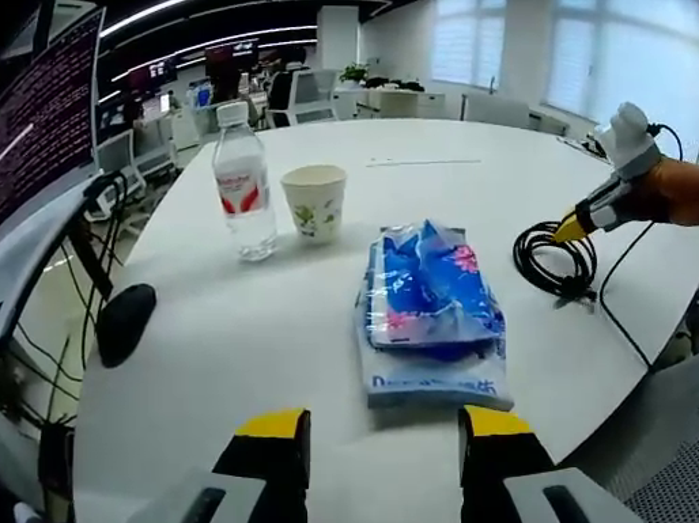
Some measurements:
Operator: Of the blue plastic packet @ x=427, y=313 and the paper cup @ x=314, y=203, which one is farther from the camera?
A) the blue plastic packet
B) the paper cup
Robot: B)
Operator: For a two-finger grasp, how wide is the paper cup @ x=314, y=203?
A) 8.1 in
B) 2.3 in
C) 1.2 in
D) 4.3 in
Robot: B)
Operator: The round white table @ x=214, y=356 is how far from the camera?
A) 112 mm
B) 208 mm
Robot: B)
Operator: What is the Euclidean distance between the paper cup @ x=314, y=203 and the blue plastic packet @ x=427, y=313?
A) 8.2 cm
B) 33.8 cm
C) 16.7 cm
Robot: C)
